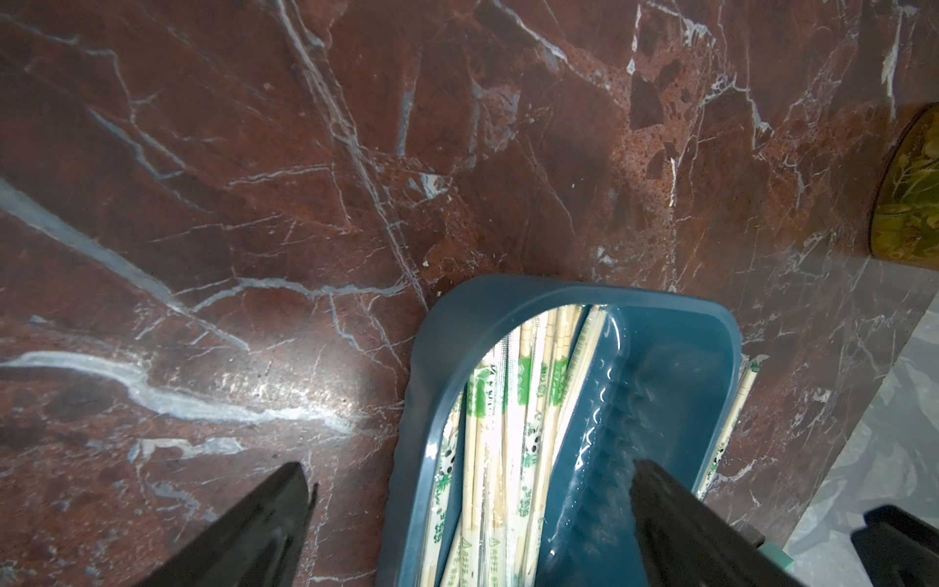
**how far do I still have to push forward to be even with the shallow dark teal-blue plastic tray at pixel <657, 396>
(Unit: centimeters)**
I'd say 9.0cm.

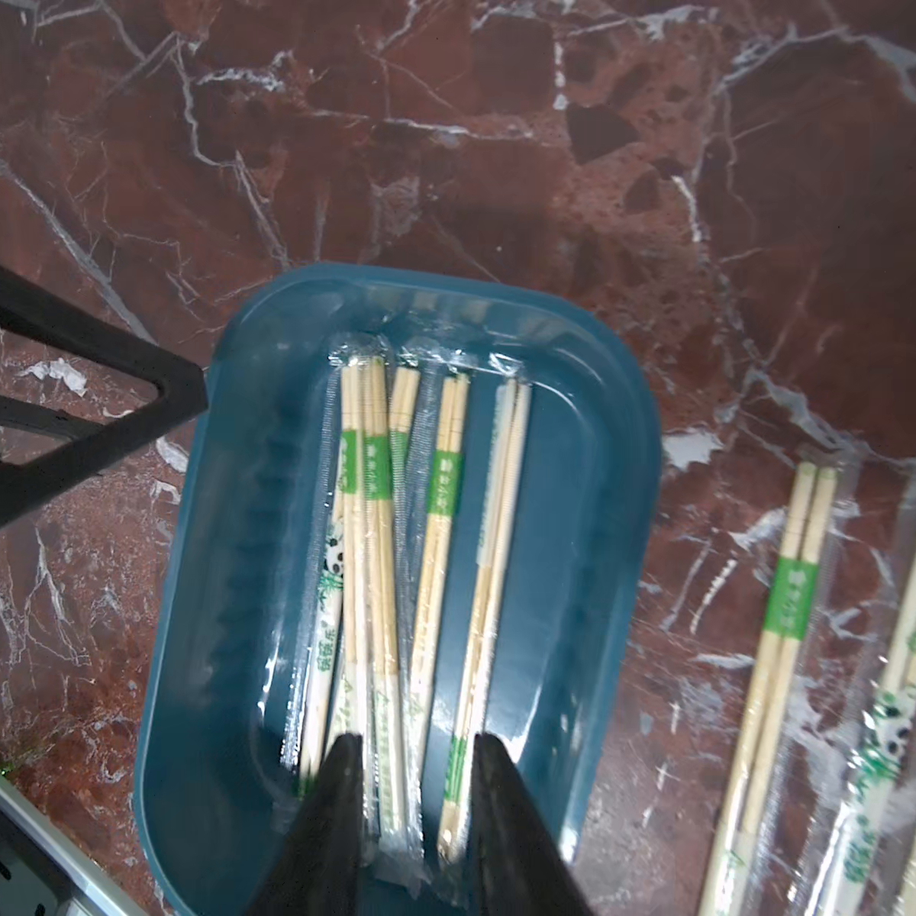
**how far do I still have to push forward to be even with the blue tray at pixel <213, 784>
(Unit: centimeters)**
I'd say 8.8cm.

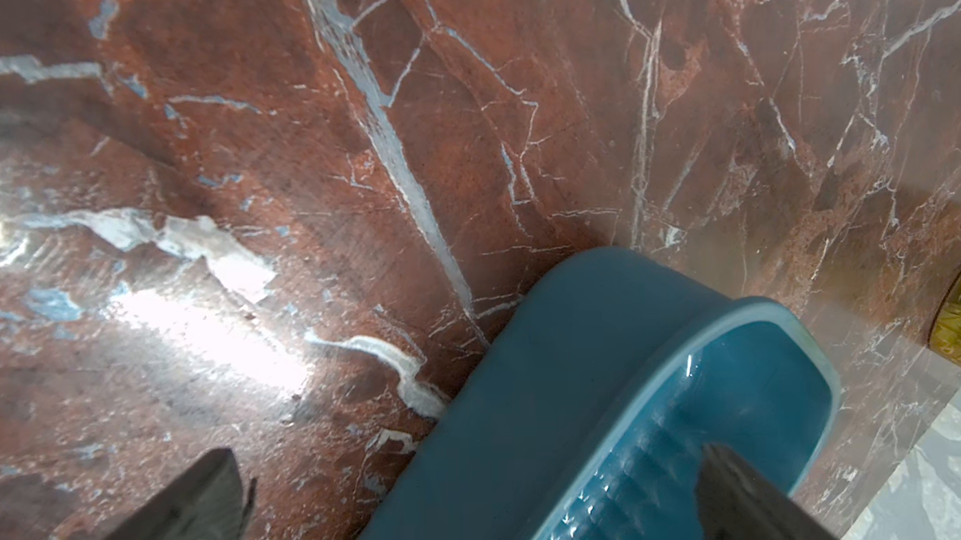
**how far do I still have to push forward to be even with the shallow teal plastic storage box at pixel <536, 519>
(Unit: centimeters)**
I'd say 1.6cm.

